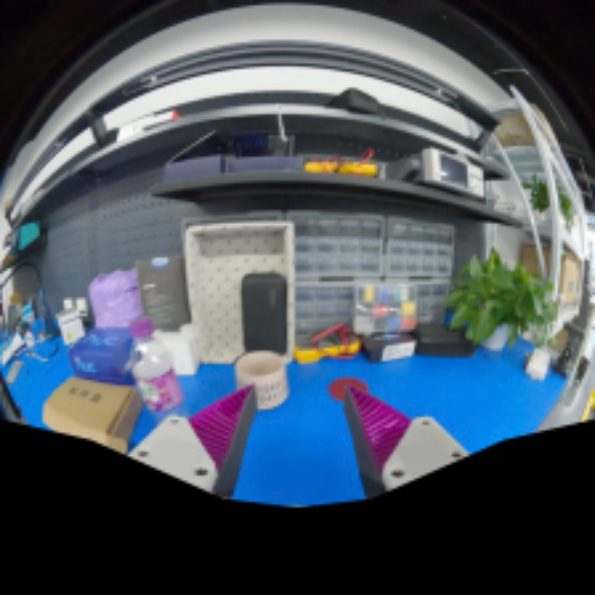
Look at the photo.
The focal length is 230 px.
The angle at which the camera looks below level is 16 deg.
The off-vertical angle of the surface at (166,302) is 3 deg.
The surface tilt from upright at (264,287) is 0 deg.
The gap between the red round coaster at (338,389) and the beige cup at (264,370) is 0.090 m.
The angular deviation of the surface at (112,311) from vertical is 7 deg.
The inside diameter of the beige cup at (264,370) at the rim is 0.087 m.
